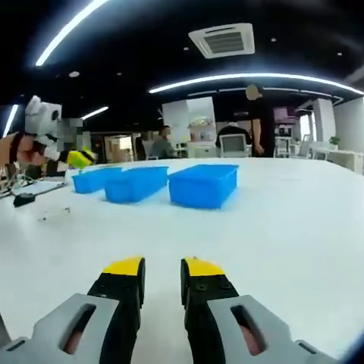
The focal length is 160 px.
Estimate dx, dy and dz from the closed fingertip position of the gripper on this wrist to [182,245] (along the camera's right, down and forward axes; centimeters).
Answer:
(0.6, 2.1, 5.5)

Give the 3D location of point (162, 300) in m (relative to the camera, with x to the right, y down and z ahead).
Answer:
(-0.013, 0.097, 0.104)

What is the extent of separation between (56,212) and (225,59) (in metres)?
3.47

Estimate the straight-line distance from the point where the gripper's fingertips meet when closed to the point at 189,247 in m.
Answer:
0.06

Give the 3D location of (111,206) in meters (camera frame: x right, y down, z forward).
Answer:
(-0.154, 0.053, 0.328)

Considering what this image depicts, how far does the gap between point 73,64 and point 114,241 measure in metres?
3.26

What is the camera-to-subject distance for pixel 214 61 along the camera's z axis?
2.52 meters

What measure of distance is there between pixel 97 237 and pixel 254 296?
0.699 feet

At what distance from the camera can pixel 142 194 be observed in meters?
0.36

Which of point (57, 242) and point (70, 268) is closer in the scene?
point (70, 268)

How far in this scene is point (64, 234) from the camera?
0.20 meters

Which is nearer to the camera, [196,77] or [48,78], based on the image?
[48,78]

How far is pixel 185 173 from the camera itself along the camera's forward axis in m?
0.39

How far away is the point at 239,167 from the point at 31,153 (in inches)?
28.17

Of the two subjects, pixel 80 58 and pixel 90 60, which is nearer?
pixel 80 58

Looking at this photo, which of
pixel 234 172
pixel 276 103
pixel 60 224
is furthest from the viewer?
pixel 276 103

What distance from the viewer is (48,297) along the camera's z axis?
79 millimetres

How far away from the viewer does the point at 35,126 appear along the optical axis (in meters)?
0.19

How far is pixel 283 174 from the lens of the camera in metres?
0.48

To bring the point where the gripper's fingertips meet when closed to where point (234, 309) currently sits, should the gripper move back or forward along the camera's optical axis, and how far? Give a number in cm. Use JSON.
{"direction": "back", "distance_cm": 7.8}

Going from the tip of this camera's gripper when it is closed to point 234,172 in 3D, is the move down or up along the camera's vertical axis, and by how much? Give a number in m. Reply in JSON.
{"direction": "up", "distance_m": 0.077}

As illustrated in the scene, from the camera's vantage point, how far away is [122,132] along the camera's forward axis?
4.21m

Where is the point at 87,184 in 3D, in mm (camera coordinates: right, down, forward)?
(-294, 8, 439)

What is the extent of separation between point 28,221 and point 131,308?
37.4cm

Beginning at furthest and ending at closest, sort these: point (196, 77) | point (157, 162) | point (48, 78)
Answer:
point (196, 77) → point (48, 78) → point (157, 162)

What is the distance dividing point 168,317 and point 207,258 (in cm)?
7.9

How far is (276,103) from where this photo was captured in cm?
365.5
